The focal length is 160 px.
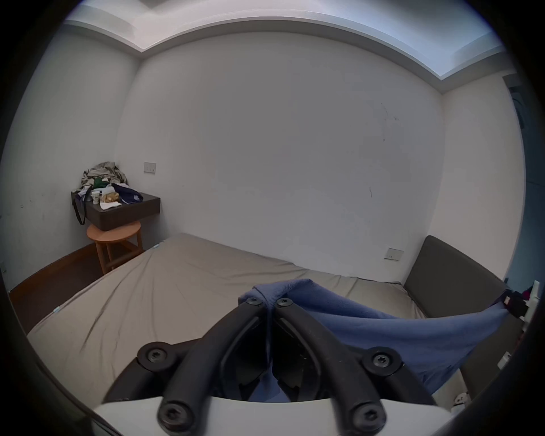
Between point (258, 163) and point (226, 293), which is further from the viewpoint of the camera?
point (258, 163)

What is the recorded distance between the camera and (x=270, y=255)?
1.177 m

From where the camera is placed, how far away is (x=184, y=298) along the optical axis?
0.626 meters

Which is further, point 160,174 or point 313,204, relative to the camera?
point 160,174

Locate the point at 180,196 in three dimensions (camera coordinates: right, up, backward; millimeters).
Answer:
(-753, 185, -1169)

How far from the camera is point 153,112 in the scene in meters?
1.017

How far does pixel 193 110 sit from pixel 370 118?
4.295 feet

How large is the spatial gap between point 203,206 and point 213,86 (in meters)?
0.966

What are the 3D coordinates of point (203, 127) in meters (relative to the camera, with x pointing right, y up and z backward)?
(-0.518, 0.687, -1.011)

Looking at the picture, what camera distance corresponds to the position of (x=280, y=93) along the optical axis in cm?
88.6

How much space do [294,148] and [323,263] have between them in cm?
83.0

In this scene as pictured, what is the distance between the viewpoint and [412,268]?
1000mm

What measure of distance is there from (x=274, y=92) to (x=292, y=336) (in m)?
1.236

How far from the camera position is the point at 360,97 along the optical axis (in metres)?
0.806

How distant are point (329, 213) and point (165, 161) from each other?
1.366m

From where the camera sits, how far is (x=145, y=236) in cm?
134.6

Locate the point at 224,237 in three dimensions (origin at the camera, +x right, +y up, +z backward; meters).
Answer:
(-0.368, -0.139, -1.196)

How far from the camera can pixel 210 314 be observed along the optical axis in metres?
0.591

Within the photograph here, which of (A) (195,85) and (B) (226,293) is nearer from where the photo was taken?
(B) (226,293)

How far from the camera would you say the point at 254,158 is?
1.024 metres

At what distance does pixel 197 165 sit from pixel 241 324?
4.072 ft
